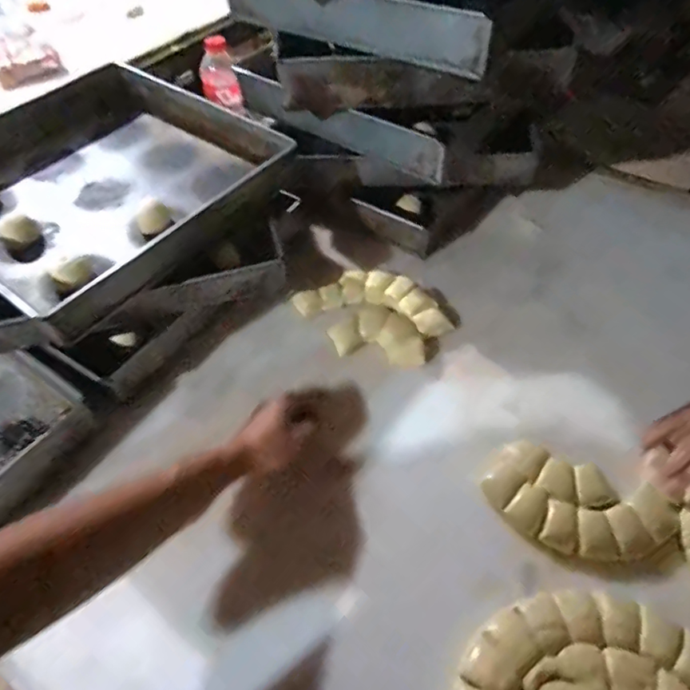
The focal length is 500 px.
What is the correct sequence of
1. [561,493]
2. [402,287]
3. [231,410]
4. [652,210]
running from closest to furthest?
[561,493] < [231,410] < [402,287] < [652,210]

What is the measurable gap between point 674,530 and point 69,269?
29.85 inches

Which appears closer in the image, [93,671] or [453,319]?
[93,671]

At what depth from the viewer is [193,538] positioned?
1.852 ft

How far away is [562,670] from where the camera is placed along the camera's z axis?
18.32 inches

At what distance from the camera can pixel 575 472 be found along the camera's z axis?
1.876ft

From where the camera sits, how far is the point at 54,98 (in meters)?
0.811

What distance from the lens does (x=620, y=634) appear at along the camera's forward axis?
1.574 ft

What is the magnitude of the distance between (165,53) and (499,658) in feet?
4.847

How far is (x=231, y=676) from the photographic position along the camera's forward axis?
490 mm

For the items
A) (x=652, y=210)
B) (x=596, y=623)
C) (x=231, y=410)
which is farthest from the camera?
(x=652, y=210)

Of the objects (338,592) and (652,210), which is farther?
(652,210)

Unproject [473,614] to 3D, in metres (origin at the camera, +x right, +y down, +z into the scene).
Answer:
(0.131, 0.275, 0.507)

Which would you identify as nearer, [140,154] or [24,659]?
[24,659]

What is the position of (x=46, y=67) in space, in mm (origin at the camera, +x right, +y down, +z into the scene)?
(-695, -646, 1159)

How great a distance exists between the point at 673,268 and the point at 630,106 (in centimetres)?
26.2

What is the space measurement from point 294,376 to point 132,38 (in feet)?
4.989

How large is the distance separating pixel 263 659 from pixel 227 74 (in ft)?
2.834

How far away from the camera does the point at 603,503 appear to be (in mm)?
558

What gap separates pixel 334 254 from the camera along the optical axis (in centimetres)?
88.4

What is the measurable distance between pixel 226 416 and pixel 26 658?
1.052 ft

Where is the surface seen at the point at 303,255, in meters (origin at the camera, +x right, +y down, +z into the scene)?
(-0.073, -0.156, 0.872)

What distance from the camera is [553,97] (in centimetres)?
72.8
